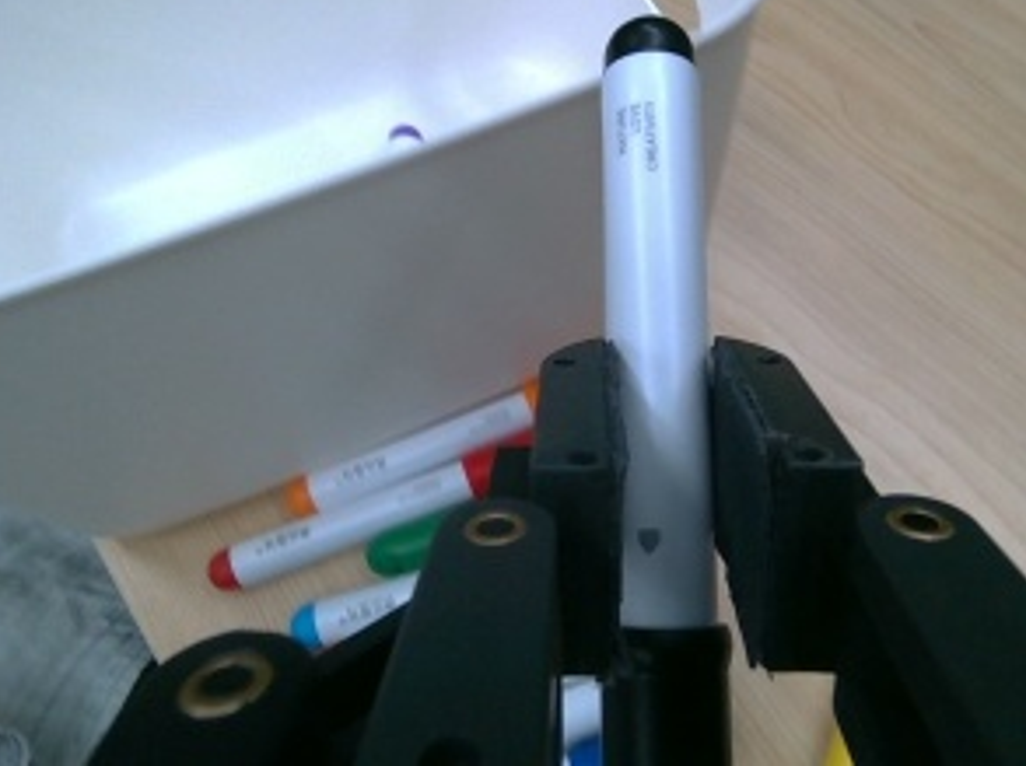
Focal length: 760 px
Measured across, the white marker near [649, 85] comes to 14 mm.
